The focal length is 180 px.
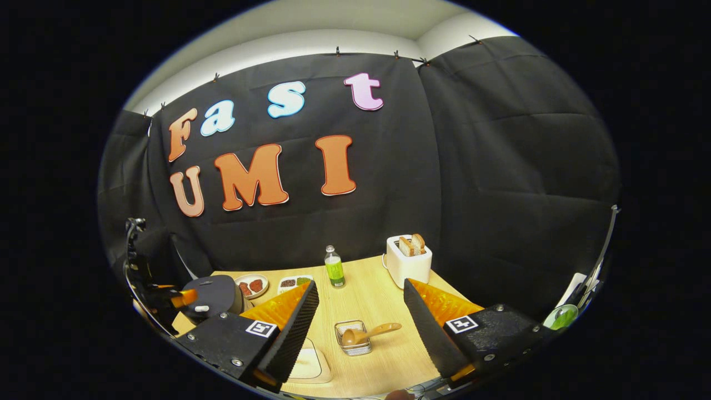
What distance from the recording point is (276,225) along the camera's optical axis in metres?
0.801

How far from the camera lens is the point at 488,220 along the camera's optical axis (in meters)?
0.653

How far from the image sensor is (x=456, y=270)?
82.9 cm

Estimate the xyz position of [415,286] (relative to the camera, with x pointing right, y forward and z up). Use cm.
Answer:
(4.7, 12.3, -7.5)

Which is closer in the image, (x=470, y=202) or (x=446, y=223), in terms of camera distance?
(x=470, y=202)

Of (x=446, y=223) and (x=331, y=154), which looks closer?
(x=331, y=154)

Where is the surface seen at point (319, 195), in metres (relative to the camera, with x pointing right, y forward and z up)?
(-0.176, 0.819, 0.043)

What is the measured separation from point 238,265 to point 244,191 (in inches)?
19.45

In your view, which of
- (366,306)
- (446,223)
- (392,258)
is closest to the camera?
(366,306)

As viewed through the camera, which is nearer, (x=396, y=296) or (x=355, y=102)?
(x=396, y=296)

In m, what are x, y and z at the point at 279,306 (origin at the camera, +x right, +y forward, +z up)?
(-0.052, 0.094, -0.079)

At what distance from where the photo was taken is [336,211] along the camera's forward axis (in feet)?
2.791

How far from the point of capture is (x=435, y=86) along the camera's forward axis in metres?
0.753

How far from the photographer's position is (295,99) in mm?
688

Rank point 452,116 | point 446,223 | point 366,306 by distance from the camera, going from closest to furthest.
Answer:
point 366,306 < point 452,116 < point 446,223

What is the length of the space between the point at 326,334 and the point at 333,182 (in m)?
0.698

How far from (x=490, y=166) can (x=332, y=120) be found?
76.8 cm

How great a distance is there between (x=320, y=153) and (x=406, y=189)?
1.571ft

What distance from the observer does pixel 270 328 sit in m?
0.062

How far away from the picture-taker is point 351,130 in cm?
78.6

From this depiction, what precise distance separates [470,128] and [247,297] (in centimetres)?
130.3

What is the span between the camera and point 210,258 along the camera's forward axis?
0.776m

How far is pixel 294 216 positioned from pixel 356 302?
1.702ft
